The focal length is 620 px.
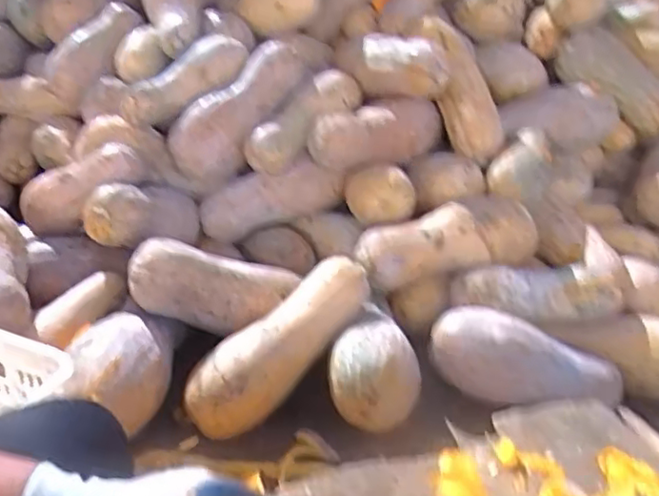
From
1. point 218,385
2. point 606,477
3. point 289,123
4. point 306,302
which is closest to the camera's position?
point 606,477

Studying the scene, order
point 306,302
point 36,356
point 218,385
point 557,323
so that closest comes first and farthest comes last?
point 36,356 < point 218,385 < point 306,302 < point 557,323

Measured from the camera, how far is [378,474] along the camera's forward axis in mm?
633

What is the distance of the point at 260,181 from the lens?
1432 millimetres

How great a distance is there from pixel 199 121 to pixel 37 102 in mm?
506

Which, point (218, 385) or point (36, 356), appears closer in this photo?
point (36, 356)

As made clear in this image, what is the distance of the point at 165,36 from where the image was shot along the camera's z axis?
4.646 ft

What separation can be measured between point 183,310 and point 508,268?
0.647 meters

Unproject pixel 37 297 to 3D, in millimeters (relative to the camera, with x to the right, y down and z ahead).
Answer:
(-554, 93, 1174)

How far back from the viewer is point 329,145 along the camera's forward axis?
4.502 feet

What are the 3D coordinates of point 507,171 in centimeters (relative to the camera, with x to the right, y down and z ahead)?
(41.2, -17.8, 143.5)

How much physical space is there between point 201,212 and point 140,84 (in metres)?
0.302

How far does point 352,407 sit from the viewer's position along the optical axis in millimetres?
1037

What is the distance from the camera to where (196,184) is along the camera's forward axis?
1421 mm

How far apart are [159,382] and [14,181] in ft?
2.729

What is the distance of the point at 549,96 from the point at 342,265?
3.059ft

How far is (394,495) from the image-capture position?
61.2cm

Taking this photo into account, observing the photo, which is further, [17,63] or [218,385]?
[17,63]

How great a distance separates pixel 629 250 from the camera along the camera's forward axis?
1.592m

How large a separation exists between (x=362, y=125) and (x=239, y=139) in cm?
27.3

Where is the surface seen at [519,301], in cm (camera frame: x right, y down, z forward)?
(38.1, 10.8, 124.0)

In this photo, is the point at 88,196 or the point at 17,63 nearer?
the point at 88,196

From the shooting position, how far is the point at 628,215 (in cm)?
168.5
